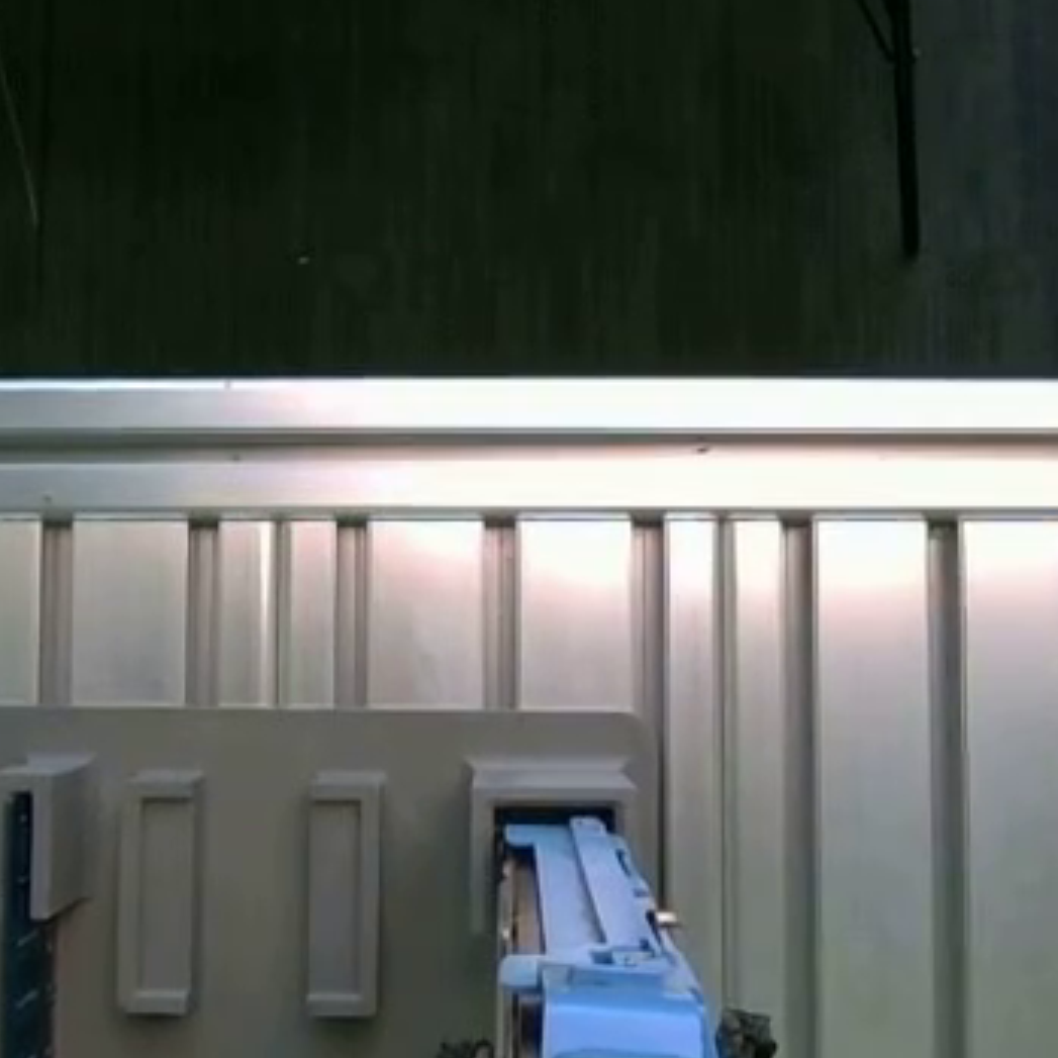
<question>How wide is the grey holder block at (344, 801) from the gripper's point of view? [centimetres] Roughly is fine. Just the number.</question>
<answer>2</answer>
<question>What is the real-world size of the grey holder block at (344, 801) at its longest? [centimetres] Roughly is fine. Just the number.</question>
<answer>6</answer>
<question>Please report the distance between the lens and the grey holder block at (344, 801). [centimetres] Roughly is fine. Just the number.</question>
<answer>30</answer>
